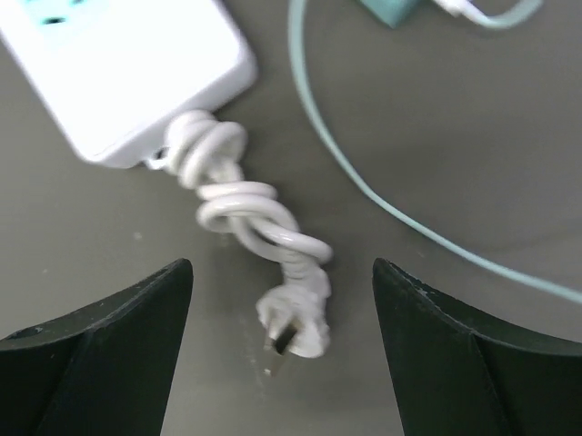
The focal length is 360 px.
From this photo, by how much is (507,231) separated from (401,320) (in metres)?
0.08

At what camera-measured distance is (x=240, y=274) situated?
0.17 metres

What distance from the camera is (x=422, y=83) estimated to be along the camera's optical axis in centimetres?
15.7

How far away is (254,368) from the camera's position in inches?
6.66

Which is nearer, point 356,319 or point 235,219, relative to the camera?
point 235,219

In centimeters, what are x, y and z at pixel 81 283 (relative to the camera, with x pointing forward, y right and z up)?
(17.4, -10.3, -3.1)

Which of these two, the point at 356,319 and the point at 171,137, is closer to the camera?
the point at 171,137

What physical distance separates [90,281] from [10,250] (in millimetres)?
44

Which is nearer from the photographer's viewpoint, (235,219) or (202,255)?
(235,219)

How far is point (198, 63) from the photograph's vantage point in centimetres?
13.3

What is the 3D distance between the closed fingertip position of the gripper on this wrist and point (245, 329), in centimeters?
4.1

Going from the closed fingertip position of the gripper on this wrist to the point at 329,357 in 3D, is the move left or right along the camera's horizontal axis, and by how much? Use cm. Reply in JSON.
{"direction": "right", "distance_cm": 2.2}

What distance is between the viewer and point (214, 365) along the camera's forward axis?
0.560 feet

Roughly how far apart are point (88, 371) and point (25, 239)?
138 mm

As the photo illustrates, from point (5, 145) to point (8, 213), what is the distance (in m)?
0.03

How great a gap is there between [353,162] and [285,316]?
0.07 metres

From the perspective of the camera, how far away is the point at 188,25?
0.437 ft

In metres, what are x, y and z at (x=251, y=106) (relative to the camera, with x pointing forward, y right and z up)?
(0.162, -0.018, 0.052)

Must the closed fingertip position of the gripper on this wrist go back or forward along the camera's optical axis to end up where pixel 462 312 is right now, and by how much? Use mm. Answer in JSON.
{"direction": "back", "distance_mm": 58}

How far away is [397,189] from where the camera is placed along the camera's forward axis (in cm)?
16.0

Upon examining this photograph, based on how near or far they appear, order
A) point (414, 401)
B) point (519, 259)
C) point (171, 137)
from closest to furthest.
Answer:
point (414, 401), point (171, 137), point (519, 259)

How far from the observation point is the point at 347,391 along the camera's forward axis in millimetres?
167

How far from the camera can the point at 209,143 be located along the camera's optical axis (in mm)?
134

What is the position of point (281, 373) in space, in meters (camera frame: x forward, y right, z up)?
(0.168, -0.004, -0.073)

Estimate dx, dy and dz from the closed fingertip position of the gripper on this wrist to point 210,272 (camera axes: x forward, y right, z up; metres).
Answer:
(0.019, -0.034, -0.004)

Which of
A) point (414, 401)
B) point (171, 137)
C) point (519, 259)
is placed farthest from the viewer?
point (519, 259)

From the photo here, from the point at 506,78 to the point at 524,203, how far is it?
55 millimetres
